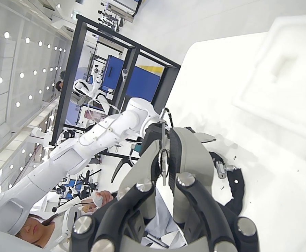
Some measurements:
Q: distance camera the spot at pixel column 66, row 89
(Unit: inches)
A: About 39.7 inches from the camera.
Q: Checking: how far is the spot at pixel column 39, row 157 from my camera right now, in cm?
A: I'd estimate 585.1 centimeters.
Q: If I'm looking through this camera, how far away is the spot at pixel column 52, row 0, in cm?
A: Looks like 545.1 centimeters.
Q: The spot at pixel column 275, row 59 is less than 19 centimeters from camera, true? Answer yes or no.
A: no
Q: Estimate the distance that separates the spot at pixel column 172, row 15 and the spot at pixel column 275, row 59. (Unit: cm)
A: It comes to 328.9 centimeters.
